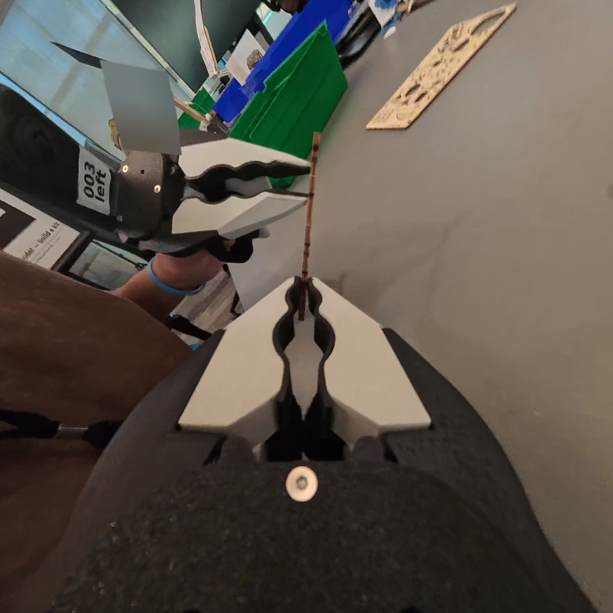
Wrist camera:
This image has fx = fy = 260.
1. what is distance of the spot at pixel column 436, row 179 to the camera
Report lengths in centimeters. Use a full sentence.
Along the camera's viewing axis, the spot at pixel column 436, row 179 is 24.3 centimeters out.
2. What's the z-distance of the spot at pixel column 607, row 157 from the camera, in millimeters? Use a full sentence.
The spot at pixel column 607, row 157 sits 158 millimeters from the camera.
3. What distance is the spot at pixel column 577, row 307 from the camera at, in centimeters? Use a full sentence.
From where the picture was taken, the spot at pixel column 577, row 307 is about 13.4 centimeters away.
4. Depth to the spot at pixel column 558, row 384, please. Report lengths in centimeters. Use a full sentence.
The camera is separated from the spot at pixel column 558, row 384 by 12.5 centimeters.
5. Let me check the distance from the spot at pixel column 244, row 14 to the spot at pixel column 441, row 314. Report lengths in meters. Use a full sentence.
Going straight from the spot at pixel column 244, row 14 to the spot at pixel column 441, row 314 covers 4.089 meters.
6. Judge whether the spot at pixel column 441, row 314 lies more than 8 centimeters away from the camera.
yes
